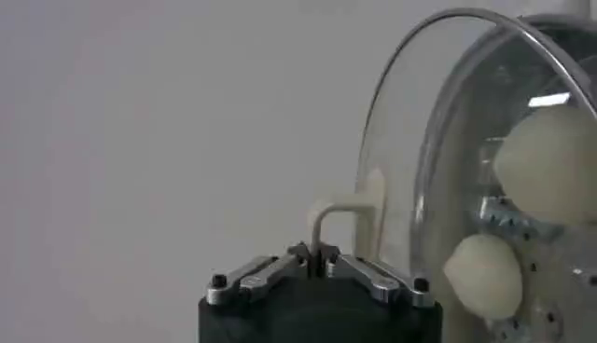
Give an estimate of the distance between pixel (539, 303) and pixel (53, 103). I need it in cm. Roughly is fine. Don't use digits. Seventy-five centimetres.
Please estimate how far pixel (260, 232) lies from pixel (102, 166). I need it in cm. Roughly is fine. Don't use digits. Thirty-three centimetres.
Depth reading at pixel (53, 103)? I need it in cm. Roughly is fine. Don't use digits. Fifty-six centimetres.
